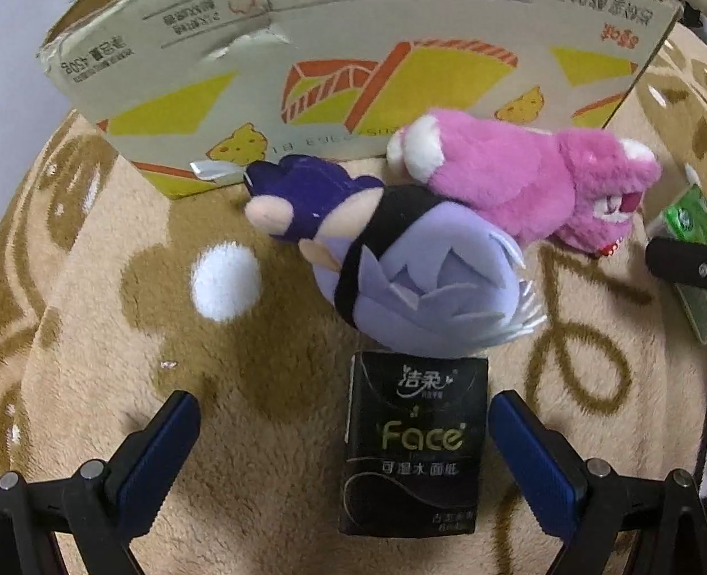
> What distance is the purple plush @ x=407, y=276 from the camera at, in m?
Approximately 0.081 m
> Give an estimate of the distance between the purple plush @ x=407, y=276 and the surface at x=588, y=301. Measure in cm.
Approximately 10.8 cm
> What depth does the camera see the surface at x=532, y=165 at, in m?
Approximately 0.093 m
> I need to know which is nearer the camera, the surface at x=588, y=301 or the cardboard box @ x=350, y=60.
The cardboard box @ x=350, y=60
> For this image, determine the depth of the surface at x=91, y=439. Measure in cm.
Approximately 12.1 cm
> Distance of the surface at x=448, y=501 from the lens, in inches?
Approximately 3.7 in
